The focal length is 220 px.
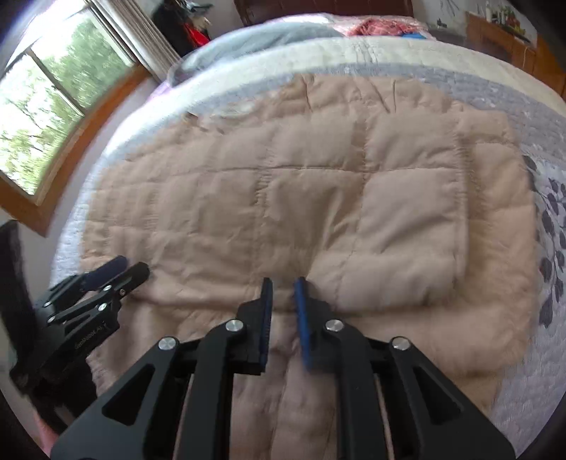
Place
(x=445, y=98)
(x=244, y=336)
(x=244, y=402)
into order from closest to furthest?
(x=244, y=336) → (x=244, y=402) → (x=445, y=98)

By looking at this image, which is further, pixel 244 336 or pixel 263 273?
pixel 263 273

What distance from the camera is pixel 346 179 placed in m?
0.140

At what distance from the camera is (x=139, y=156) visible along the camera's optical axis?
0.265 m

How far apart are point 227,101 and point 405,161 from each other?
267mm

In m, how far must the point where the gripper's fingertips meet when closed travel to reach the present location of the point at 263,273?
0.021

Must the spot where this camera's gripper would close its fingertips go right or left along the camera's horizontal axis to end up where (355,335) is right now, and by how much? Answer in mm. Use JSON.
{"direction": "right", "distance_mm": 25}

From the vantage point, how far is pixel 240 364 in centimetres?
6.5

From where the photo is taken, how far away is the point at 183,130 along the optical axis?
0.247m

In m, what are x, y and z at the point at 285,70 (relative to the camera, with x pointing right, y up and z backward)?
(0.002, 0.261, -0.278)

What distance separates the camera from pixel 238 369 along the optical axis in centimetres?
6.6

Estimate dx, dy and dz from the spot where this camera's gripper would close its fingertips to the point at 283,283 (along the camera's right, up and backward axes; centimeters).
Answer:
(-0.1, 0.5, -0.5)

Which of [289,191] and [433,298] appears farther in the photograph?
[289,191]

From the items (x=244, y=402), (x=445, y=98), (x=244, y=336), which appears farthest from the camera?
(x=445, y=98)

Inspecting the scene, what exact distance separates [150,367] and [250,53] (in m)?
0.831

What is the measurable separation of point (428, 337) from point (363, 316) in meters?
0.041

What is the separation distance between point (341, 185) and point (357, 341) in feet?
0.334

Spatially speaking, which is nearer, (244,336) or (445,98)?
(244,336)

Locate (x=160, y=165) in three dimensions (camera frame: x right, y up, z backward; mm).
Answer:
(-149, 82, -223)

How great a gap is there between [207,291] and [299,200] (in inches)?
3.56

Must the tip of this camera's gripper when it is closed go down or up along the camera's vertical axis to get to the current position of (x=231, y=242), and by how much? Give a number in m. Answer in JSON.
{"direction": "up", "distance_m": 0.030}

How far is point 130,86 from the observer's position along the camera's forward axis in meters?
1.040

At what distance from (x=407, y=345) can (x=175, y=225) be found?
18.2 cm

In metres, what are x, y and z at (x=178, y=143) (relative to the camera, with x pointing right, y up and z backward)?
(-0.132, 0.112, -0.234)

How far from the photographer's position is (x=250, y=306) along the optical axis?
0.310 feet

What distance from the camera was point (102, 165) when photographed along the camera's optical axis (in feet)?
1.349

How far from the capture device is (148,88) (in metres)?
1.182
